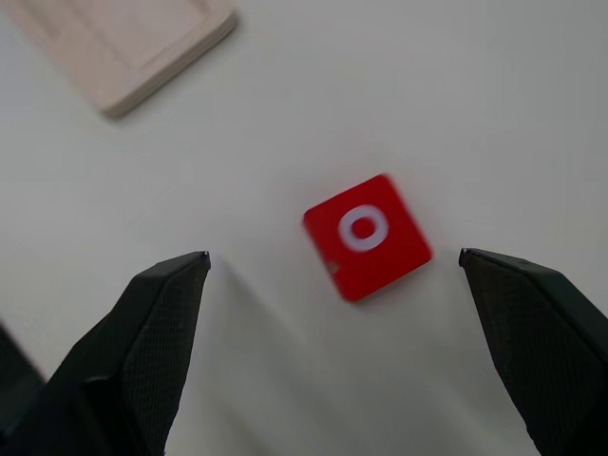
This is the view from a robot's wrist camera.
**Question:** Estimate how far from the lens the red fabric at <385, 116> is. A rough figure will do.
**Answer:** I can't see the red fabric here.

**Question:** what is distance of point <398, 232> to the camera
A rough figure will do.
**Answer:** That's 0.11 m.

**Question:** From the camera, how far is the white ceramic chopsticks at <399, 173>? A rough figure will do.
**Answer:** This photo doesn't show any white ceramic chopsticks.

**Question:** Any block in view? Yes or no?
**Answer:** Yes

